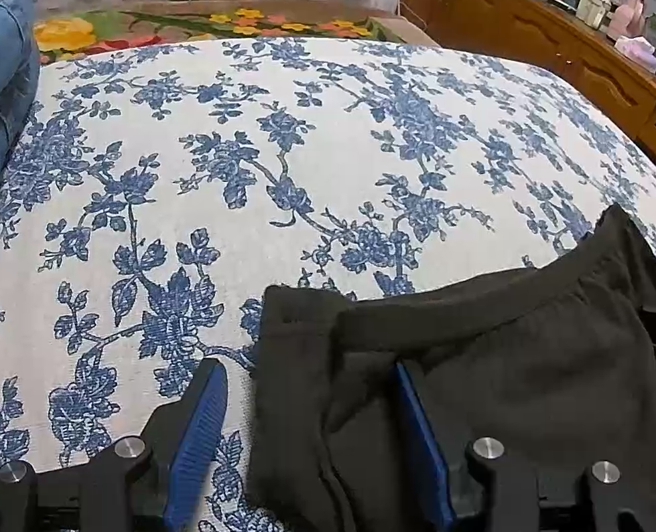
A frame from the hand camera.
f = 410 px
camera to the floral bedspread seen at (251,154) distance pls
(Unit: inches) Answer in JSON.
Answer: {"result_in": 7.8}
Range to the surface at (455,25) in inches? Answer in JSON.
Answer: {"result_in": 64.9}
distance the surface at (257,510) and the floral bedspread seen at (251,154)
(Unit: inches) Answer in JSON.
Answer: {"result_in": 6.3}
